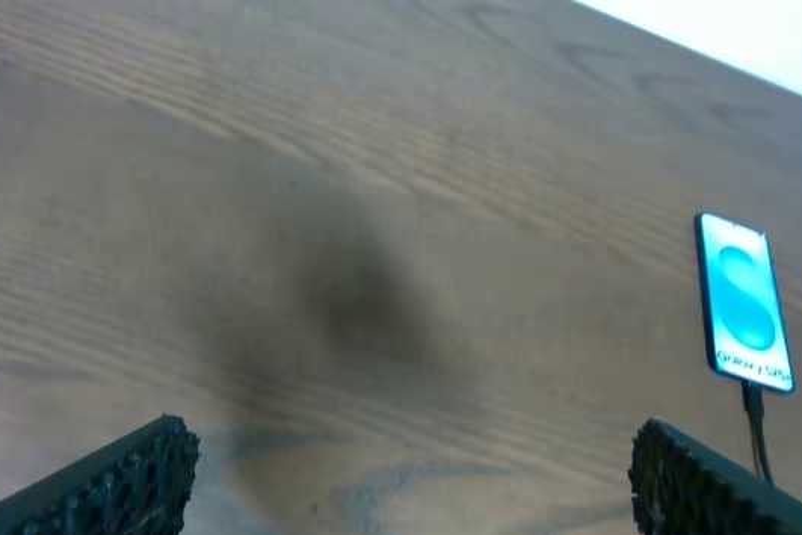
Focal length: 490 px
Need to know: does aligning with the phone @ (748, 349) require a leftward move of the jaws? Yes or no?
No

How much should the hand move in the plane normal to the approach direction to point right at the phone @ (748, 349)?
Right 26.9 cm / down 15.8 cm

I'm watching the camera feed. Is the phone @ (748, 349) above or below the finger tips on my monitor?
Above

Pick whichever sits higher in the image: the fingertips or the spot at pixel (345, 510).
The fingertips

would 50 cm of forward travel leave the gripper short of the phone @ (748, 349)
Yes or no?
No

